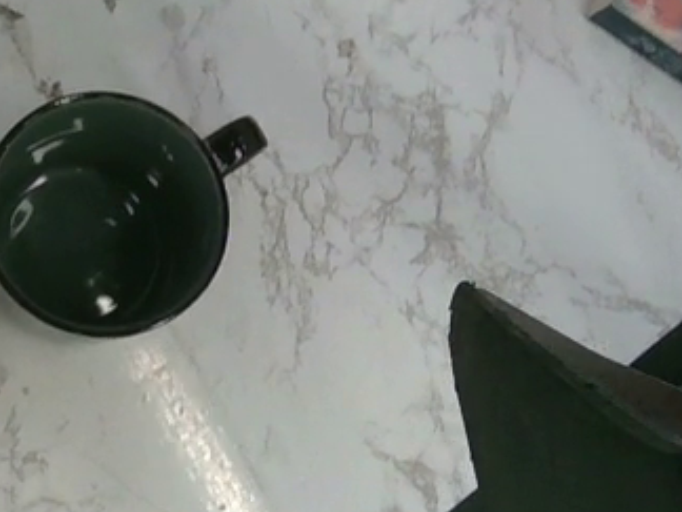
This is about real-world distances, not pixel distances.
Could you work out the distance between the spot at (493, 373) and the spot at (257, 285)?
27.4 centimetres
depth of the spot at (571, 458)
10.5 centimetres
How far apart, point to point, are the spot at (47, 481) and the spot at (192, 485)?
6.4 centimetres
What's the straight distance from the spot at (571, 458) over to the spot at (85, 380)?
28.9 centimetres
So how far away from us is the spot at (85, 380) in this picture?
35.6 centimetres
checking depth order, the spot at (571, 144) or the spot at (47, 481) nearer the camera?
the spot at (47, 481)
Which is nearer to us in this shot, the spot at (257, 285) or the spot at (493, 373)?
the spot at (493, 373)
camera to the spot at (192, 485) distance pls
36.9 centimetres
